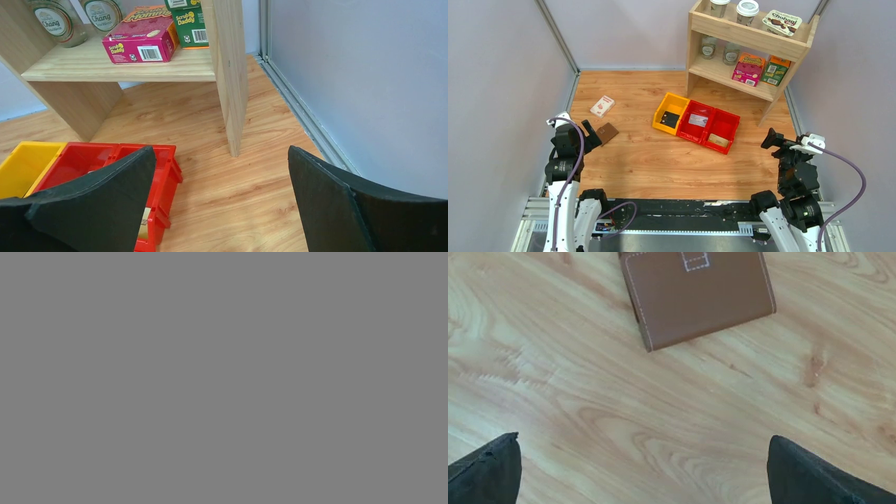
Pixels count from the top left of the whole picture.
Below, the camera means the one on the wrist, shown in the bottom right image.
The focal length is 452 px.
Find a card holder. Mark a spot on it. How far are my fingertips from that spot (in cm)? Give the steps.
Where the fingertips would meet: at (643, 442), depth ≈ 14.9 cm
Card holder: at (696, 281), depth ≈ 32.6 cm
Ahead = object depth - fingertip depth = 32.6 - 14.9 = 17.7 cm
Right of the fingertips ≈ 3.7 cm
Down from the fingertips ≈ -9.6 cm
Distance = √(ahead² + right² + down²) = √(17.7² + 3.7² + (-9.6)²) = 20.5 cm
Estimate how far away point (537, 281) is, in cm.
32.5
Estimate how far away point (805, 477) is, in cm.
11.5
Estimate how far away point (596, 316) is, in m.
0.331
